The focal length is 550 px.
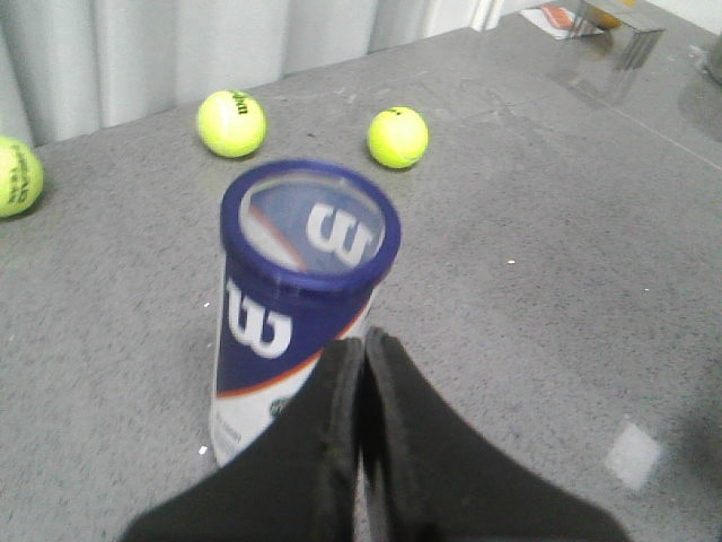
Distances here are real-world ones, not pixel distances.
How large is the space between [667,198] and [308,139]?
450 mm

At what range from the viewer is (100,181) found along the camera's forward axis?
524mm

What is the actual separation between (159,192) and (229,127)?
3.60 inches

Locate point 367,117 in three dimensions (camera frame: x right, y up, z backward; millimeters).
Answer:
(7, 160, -694)

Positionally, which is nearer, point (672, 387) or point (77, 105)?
point (672, 387)

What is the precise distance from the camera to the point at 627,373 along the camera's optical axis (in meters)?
0.48

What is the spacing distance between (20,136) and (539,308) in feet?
1.65

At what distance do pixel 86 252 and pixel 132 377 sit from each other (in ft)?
0.43

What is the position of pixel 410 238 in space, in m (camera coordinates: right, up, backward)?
(0.048, 0.007, -0.551)

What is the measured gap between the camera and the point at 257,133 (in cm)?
55.7

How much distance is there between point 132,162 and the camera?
551 mm

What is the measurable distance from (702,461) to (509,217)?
0.930 ft

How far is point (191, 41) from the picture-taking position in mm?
601

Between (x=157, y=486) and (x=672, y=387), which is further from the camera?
(x=672, y=387)

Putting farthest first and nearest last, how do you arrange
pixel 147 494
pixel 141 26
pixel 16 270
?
pixel 141 26 → pixel 16 270 → pixel 147 494

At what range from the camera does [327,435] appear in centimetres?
7.8

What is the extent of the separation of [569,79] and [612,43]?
0.23 meters

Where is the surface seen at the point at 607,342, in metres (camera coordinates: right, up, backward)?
(0.222, -0.087, -0.503)

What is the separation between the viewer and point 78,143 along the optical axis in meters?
0.55

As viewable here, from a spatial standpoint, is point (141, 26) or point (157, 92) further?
point (157, 92)

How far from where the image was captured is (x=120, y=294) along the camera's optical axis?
44.0 centimetres

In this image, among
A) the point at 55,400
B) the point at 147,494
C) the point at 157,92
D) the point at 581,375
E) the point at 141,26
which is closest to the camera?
the point at 147,494

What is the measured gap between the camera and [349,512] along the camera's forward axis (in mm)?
77
